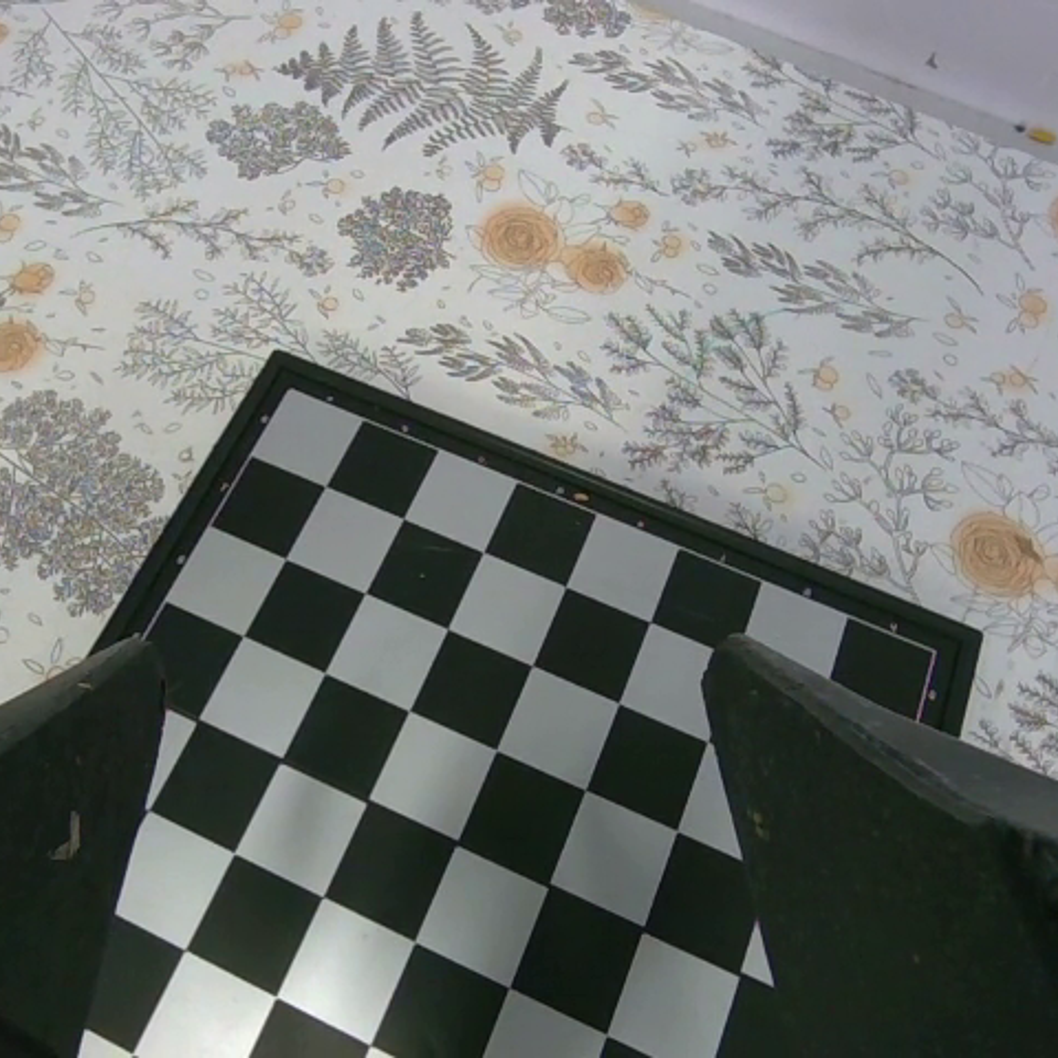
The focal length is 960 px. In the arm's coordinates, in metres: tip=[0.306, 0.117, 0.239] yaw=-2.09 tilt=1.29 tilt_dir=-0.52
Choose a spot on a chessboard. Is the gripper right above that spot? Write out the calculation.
Chessboard: at (433, 876)
Going straight down, the gripper lands at: (440, 827)
Error right in the picture: about -0.003 m
Error up in the picture: about -0.017 m
Picture right, in the arm's axes = (cos(yaw), sin(yaw)) = (cos(-2.09), sin(-2.09)) = (-0.496, -0.868)
Picture up, in the arm's axes = (-sin(yaw), cos(yaw)) = (0.868, -0.496)
Move = error right * picture right + error up * picture up = -0.003 * (-0.496, -0.868) + (-0.017) * (0.868, -0.496) = (-0.013, 0.011) m
Goal = tip + move = (0.306, 0.117) + (-0.013, 0.011) = (0.293, 0.128) m
Distance to move = sqrt((-0.013)^2 + 0.011^2) = 0.017 m
Lined up (within 0.02 m)? 0.017 < 0.02, so yes
